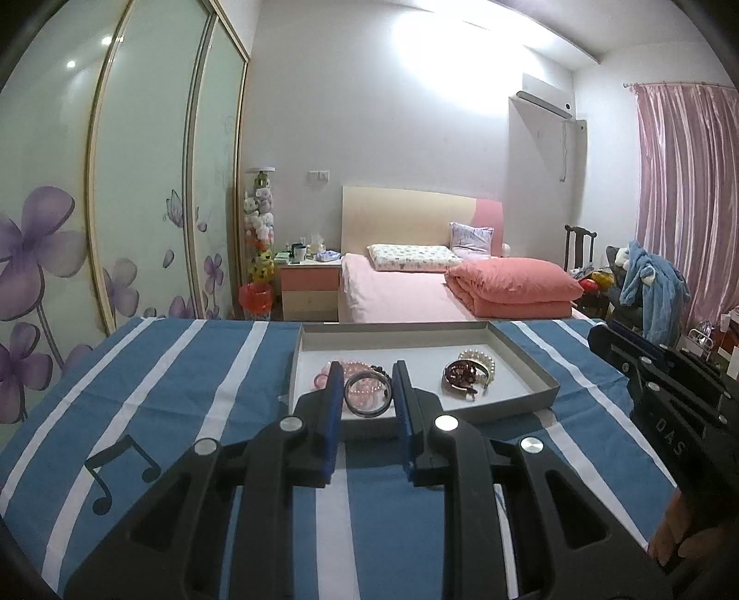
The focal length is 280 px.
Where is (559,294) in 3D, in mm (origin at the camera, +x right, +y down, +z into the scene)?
(1026, -37, 1284)

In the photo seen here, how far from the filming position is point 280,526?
42mm

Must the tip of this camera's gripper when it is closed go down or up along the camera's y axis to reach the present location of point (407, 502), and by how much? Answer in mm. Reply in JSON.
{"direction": "down", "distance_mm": 136}

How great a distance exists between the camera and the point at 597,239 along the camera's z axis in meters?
2.191

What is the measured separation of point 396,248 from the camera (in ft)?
7.211

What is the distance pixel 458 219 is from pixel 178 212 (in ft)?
7.005

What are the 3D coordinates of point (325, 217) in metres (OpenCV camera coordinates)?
(-0.355, -0.689, 2.258)

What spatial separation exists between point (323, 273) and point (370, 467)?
1883 mm

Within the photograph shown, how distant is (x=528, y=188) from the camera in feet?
7.837

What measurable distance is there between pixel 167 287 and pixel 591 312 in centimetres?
310.1

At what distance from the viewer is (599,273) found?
71.76 inches

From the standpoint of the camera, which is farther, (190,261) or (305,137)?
(305,137)

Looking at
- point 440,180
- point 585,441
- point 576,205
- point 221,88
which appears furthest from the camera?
point 576,205

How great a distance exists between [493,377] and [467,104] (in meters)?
2.650

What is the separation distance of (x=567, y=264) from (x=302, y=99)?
2.839 meters

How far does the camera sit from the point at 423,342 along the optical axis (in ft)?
1.498

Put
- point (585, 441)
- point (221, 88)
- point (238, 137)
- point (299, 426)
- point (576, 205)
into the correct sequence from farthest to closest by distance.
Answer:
1. point (576, 205)
2. point (238, 137)
3. point (221, 88)
4. point (585, 441)
5. point (299, 426)

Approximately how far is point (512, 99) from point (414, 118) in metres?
1.149

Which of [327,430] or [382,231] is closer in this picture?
[327,430]

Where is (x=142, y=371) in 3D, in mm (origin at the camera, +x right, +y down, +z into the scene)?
(-334, 104, 312)

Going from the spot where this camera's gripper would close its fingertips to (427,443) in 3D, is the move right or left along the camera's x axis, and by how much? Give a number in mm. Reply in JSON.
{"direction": "right", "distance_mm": 17}

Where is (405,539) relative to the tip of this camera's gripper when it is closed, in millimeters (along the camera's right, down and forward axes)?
(29, 149, 30)

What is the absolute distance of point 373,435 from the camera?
26.0 centimetres

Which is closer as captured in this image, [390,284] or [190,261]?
[190,261]

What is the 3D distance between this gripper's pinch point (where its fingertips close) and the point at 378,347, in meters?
0.314

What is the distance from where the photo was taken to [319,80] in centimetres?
182.2

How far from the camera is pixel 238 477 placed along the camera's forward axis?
0.060 meters
